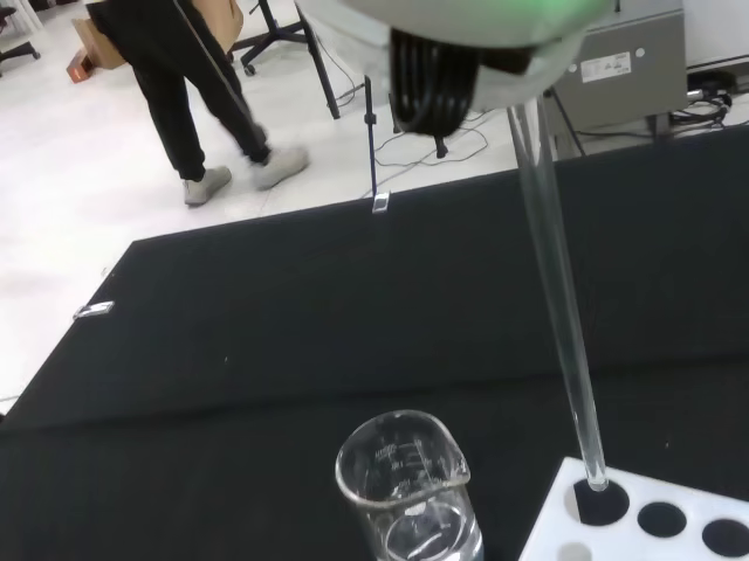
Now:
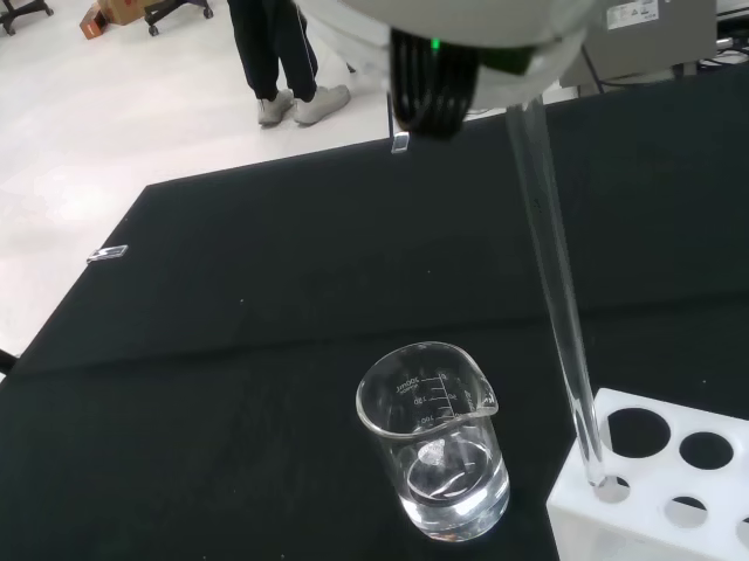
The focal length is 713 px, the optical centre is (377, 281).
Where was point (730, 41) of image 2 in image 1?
[701, 93]
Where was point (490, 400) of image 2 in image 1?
[463, 469]
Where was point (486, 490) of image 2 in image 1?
[461, 551]
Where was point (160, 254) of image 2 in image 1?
[147, 310]
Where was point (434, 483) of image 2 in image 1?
[411, 545]
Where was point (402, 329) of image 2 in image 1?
[381, 388]
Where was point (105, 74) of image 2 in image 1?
[92, 118]
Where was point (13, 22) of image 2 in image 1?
[1, 65]
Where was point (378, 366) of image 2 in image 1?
[357, 433]
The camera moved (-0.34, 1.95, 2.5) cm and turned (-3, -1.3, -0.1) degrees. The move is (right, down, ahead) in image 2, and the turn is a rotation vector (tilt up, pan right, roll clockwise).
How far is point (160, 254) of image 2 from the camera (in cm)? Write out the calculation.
In image 1: (147, 310)
Lens distortion: small
With the camera's turn undone = (147, 310) rotated by (3, 1.3, 0.1) degrees = (165, 272)
Shift in y = 272 - 254 = 18 px
Pixels from centre = 272 - 281 = -9 px
Depth = (focal length * move down - pixels from centre * move ahead) / shift = (713 * 1.95 - (-9) * 2.5) / 18 = (1390.35 - (-22.5)) / 18 = 1412.85 / 18 = 78.5 cm
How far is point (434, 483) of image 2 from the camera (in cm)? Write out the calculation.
In image 1: (411, 545)
Lens distortion: small
With the camera's turn undone = (411, 545) rotated by (3, 1.3, 0.1) degrees = (426, 504)
Shift in y = 504 - 483 = 21 px
Pixels from centre = 504 - 281 = 223 px
Depth = (focal length * move down - pixels from centre * move ahead) / shift = (713 * 1.95 - 223 * 2.5) / 21 = (1390.35 - 557.5) / 21 = 832.85 / 21 = 39.7 cm
